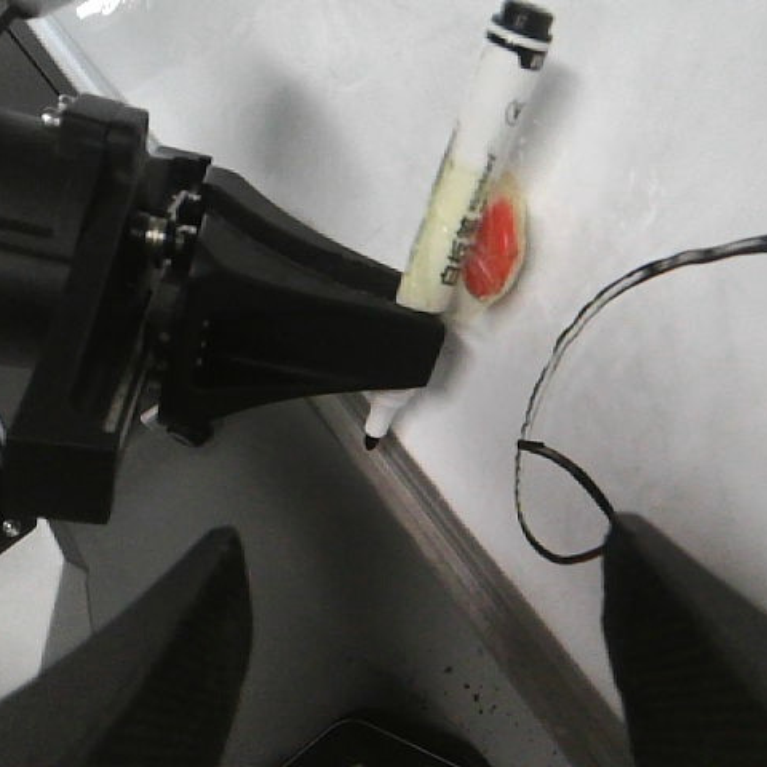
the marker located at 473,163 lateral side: Right
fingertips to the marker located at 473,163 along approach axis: 11.4 cm
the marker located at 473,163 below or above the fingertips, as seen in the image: Above
